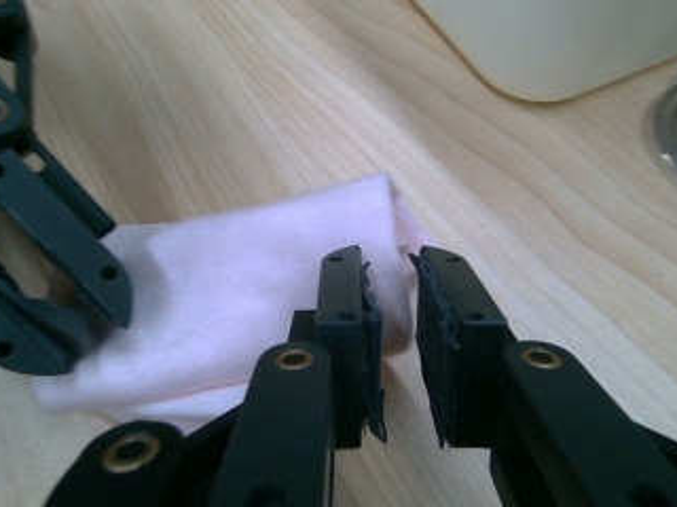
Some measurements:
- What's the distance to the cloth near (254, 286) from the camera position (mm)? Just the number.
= 98
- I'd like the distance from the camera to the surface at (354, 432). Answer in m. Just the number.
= 0.072
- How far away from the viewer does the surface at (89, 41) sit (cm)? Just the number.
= 18.4
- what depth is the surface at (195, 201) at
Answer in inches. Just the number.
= 5.8
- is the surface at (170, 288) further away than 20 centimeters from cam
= No.
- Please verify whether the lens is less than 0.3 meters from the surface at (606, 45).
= Yes.
